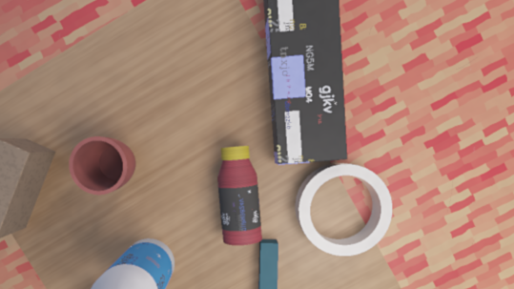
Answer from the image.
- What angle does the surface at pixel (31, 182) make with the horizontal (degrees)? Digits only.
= 90
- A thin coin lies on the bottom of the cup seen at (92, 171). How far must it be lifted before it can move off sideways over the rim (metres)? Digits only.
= 0.051
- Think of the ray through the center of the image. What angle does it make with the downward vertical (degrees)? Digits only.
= 4
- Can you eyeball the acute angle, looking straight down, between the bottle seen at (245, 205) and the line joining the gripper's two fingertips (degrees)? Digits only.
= 84
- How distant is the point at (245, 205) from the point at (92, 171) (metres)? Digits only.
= 0.170
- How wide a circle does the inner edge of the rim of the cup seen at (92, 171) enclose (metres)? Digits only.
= 0.050
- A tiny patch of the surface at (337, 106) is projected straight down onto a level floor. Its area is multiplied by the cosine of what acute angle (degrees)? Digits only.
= 0
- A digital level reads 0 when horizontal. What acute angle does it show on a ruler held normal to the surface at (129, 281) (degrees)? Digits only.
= 30
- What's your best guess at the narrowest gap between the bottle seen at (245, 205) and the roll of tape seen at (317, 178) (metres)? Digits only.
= 0.041
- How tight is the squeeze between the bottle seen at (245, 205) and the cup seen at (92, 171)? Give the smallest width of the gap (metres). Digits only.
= 0.088
